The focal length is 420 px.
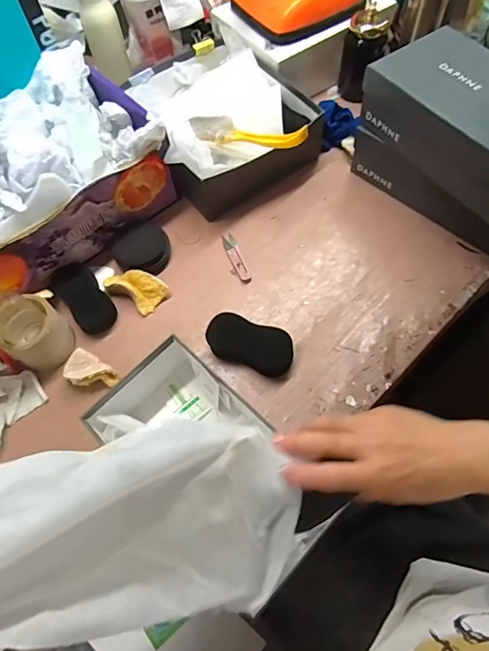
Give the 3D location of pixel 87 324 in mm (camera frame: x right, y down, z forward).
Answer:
(-246, -2, 661)

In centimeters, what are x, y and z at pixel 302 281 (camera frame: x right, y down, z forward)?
(9.5, -7.1, 68.8)

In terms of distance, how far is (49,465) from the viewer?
293 mm

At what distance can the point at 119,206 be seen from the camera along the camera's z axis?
0.683 m

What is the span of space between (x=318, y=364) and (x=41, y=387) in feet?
1.344

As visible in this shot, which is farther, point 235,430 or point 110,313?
point 110,313

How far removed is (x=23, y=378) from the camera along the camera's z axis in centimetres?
62.4

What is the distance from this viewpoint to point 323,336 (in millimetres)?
635

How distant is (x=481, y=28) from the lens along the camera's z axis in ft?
2.840

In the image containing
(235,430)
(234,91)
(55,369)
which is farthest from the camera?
(234,91)

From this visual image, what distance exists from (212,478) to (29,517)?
0.394 feet

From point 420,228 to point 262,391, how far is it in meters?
0.390

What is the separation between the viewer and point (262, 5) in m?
0.787

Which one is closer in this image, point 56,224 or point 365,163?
point 56,224

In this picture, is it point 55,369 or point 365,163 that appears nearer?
point 55,369

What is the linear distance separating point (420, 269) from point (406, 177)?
153mm

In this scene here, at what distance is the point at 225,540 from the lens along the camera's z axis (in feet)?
1.022

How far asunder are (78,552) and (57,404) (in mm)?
374

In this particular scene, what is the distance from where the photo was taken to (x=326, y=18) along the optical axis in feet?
2.565

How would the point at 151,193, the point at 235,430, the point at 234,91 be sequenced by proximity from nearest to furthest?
1. the point at 235,430
2. the point at 151,193
3. the point at 234,91

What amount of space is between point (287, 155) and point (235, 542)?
0.658 metres

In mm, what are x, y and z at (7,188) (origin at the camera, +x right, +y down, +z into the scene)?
(-331, -191, 587)

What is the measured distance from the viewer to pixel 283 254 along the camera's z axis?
715 mm
